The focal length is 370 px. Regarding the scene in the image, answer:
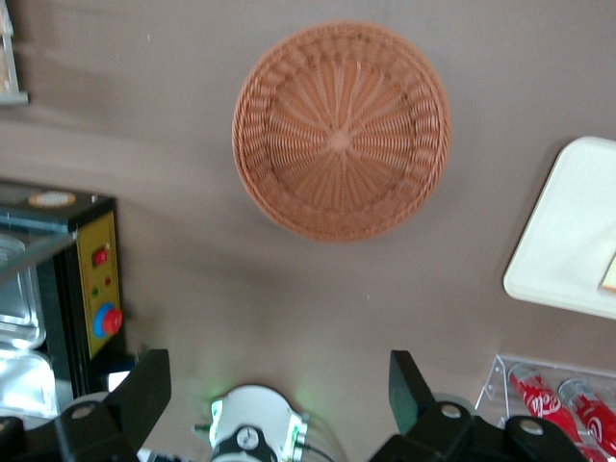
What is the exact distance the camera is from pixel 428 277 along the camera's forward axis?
0.63 meters

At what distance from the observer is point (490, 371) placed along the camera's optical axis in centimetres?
68.8

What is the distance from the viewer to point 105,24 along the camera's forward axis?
527 millimetres

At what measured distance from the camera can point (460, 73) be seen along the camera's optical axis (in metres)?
0.51

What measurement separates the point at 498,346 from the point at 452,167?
0.34 metres

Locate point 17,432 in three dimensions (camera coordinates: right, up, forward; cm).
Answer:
(-8.0, -5.3, 10.2)

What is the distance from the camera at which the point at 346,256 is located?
0.63 m

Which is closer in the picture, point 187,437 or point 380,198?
point 380,198

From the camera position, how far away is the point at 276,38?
515mm

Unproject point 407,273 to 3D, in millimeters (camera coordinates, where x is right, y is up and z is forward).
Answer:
(164, -64, 630)

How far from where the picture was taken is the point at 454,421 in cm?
10.0

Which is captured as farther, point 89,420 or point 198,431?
point 198,431

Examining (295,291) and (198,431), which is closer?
(295,291)

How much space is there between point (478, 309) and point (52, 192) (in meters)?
0.74

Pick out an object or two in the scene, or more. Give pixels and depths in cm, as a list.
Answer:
- tray (568, 232): 57.8 cm
- basket (342, 130): 54.1 cm

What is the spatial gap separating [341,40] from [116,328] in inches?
23.45

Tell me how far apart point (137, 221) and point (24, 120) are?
8.94 inches

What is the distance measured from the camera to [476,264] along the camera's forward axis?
2.015ft
